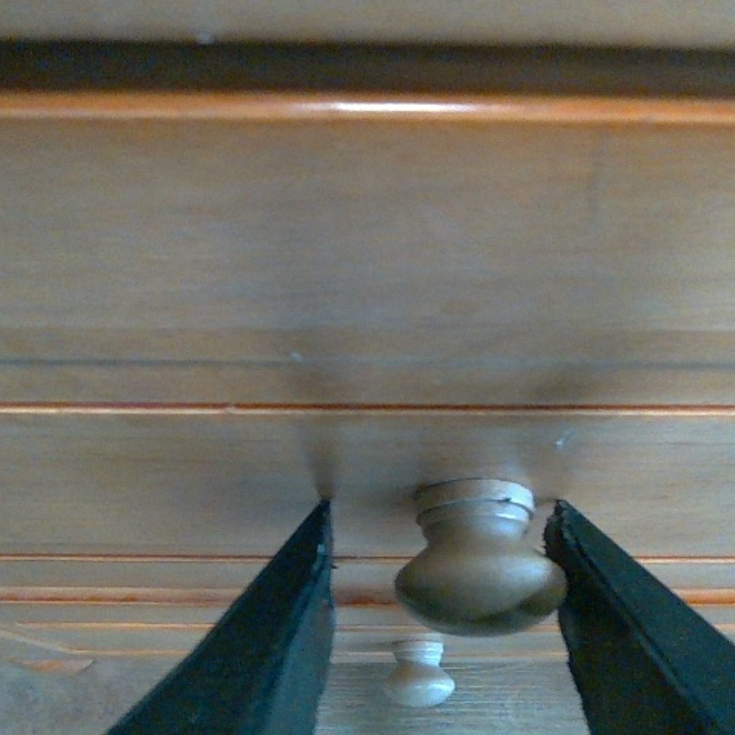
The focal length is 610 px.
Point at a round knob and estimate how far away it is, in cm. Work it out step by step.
Position in the image: (478, 580)
Opposite edges: (480, 480), (480, 635)
Span in pixels = 635 - 480 = 155 px
Actual span ~ 2.1 cm
Depth = focal length * actual span / span in pixels = 610 * 2.1 / 155 = 8.3 cm
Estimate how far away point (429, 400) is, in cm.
6.7
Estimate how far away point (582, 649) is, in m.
0.082
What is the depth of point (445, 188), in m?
0.043
